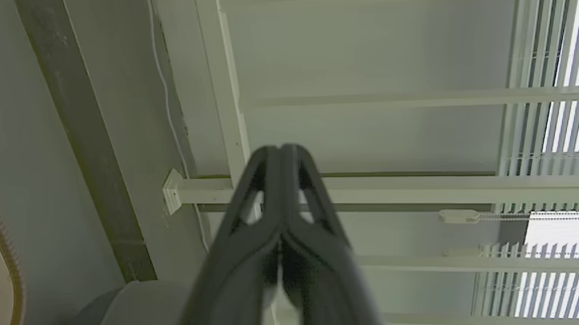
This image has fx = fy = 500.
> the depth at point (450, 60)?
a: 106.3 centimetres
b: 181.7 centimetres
a
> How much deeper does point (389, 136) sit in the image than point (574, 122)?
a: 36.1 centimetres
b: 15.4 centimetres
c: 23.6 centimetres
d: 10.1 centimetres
c
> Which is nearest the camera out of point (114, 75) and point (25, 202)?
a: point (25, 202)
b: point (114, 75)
a
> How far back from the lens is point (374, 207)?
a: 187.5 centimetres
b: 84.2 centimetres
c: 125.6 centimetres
c
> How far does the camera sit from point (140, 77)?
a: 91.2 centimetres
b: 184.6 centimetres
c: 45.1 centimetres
a
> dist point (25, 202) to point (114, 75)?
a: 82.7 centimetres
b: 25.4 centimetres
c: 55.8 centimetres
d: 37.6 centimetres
b
